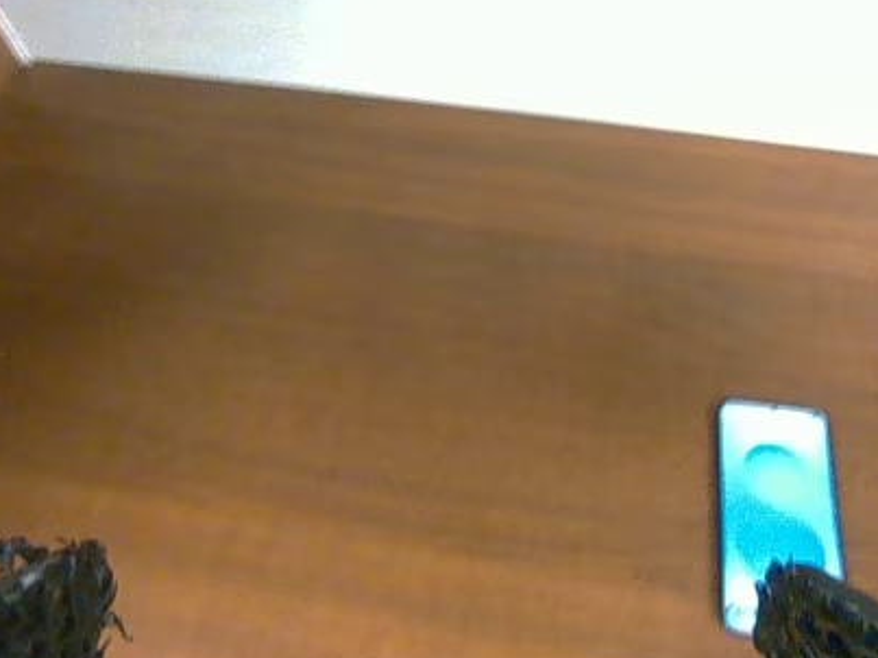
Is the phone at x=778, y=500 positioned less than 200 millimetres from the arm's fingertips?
No.
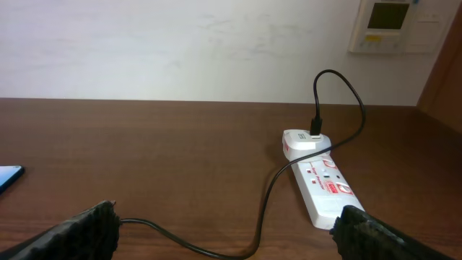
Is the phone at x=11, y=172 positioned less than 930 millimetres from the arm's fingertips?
Yes.
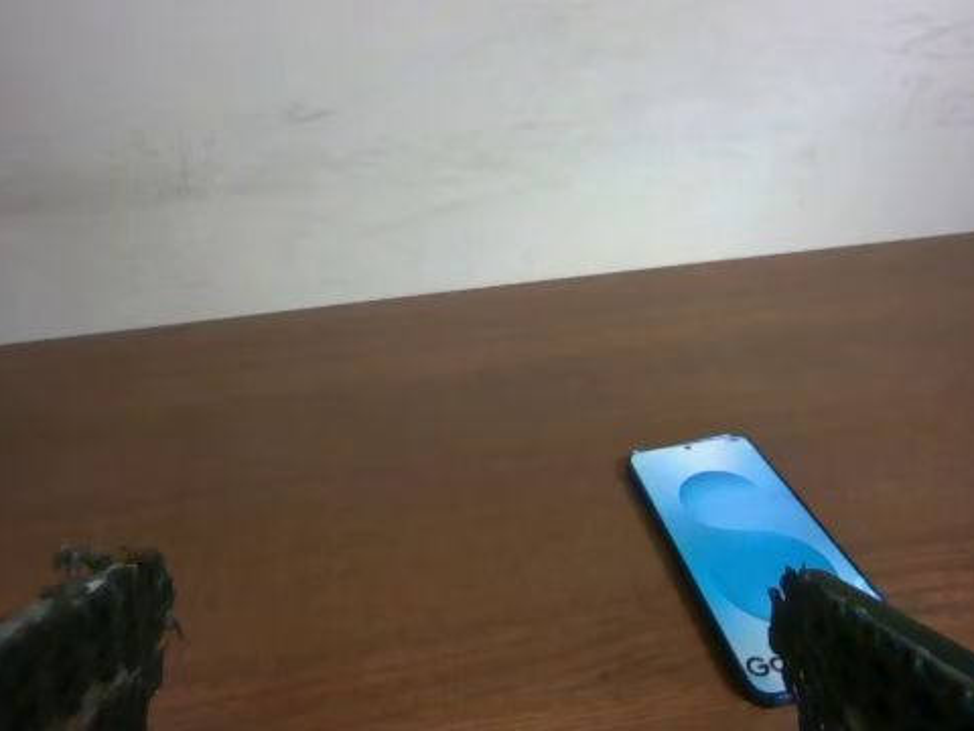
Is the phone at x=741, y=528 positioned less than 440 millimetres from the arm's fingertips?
Yes.
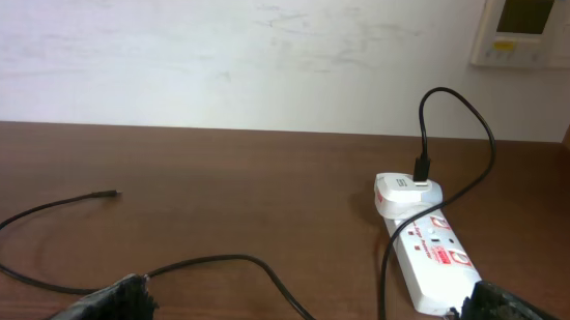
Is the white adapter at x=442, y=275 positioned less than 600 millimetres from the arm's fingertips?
Yes.
